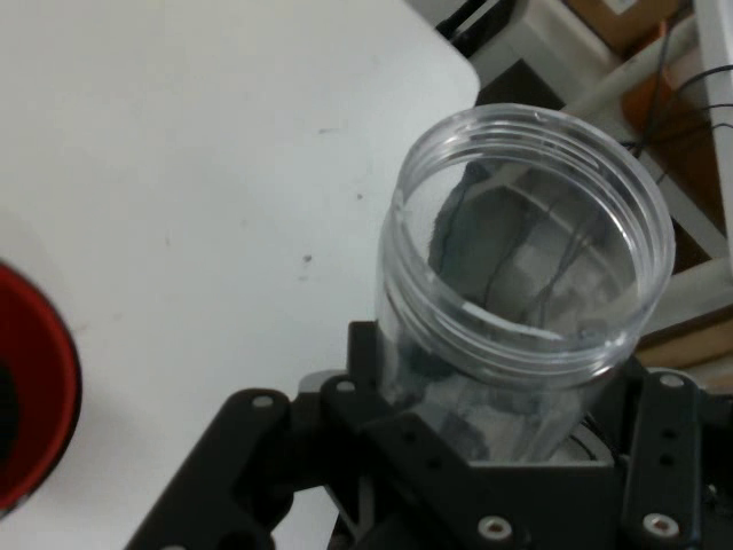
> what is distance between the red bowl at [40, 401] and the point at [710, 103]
A string stretched from the red bowl at [40, 401] to the point at [710, 103] would measure 814 mm.
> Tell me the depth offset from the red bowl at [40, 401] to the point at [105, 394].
Compared with the red bowl at [40, 401], the point at [105, 394] is farther from the lens by 61 mm.
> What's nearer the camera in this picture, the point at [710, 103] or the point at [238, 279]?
Weighing the point at [710, 103] against the point at [238, 279] for camera distance, the nearer is the point at [238, 279].
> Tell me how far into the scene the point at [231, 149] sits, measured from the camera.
The point at [231, 149] has a depth from the camera of 577 mm.
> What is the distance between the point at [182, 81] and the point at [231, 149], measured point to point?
From the point at [182, 81] to the point at [231, 149] it is 67 mm.
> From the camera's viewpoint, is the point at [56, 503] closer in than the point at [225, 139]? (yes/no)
Yes
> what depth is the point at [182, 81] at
The camera is separated from the point at [182, 81] by 574 mm.
